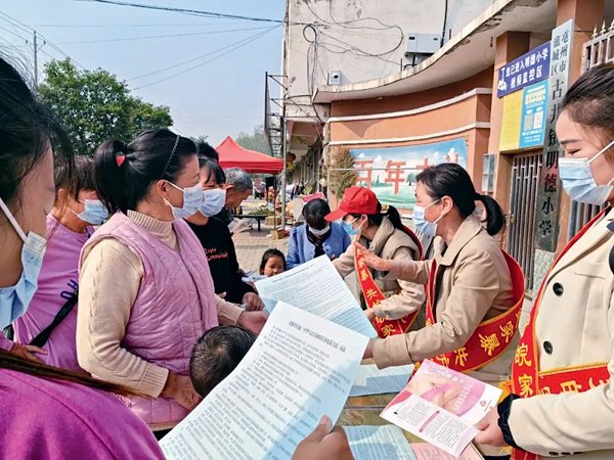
**depth of the woman wearing blue face mask at column 147, row 277
A rough figure will do.**
About 1.6 m

**depth of the point at column 182, row 304
A rough figure will do.**
About 1.6 m

**depth of the red volunteer cap
A rough figure will do.**
About 2.7 m

**depth of the white face mask at column 187, row 201
A rough figure will do.**
About 1.8 m

**depth of the face mask at column 423, row 221
A rough figure will do.**
About 2.2 m

**depth of the point at column 411, row 350
A rough figure will do.**
About 1.8 m

